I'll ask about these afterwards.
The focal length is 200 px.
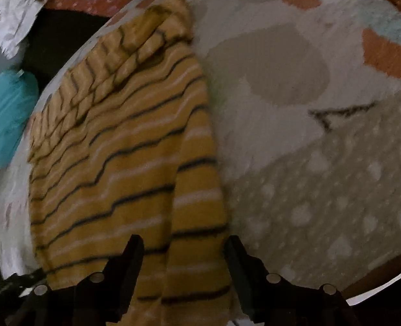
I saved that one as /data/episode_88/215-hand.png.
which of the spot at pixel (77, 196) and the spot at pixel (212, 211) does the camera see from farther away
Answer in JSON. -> {"result": "spot at pixel (77, 196)"}
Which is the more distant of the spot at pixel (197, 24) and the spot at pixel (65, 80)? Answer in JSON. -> {"result": "spot at pixel (65, 80)"}
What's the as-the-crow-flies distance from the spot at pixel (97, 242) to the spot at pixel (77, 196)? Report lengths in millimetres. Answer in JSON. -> {"result_mm": 64}
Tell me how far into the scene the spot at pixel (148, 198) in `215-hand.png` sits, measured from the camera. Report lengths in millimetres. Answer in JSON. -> {"result_mm": 149}
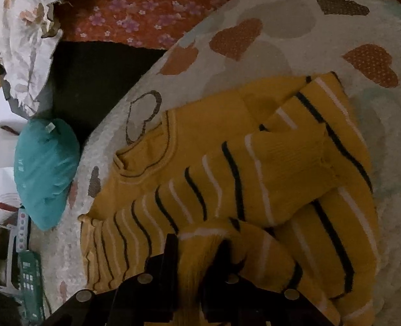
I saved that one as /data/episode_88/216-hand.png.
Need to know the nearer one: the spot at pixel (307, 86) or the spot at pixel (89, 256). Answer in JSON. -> {"result": "spot at pixel (307, 86)"}
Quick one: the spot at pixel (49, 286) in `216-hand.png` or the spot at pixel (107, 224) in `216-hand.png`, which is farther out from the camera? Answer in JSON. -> {"result": "spot at pixel (49, 286) in `216-hand.png`"}
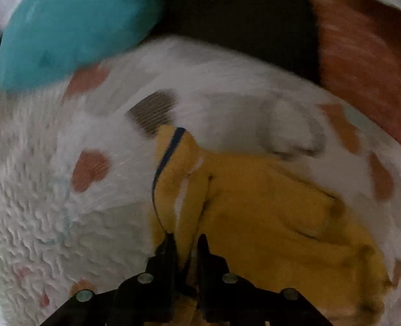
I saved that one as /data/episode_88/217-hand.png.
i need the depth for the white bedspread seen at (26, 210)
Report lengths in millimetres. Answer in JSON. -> {"result_mm": 189}
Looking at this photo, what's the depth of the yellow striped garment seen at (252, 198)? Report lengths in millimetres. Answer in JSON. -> {"result_mm": 155}
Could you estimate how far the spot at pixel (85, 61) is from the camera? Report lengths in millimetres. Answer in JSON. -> {"result_mm": 284}
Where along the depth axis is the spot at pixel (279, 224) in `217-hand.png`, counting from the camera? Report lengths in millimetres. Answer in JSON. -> {"result_mm": 154}
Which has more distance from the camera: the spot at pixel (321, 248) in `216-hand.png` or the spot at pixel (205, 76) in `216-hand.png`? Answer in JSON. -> {"result": "spot at pixel (205, 76) in `216-hand.png`"}
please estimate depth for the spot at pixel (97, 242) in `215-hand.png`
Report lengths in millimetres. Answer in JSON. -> {"result_mm": 165}
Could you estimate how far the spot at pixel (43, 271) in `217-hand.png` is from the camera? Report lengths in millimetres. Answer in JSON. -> {"result_mm": 158}
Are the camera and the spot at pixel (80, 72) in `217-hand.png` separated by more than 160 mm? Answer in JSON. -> {"result": true}
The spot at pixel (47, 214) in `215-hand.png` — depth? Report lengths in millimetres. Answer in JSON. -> {"result_mm": 232}
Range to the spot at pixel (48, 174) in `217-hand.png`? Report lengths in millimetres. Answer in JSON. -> {"result_mm": 215}
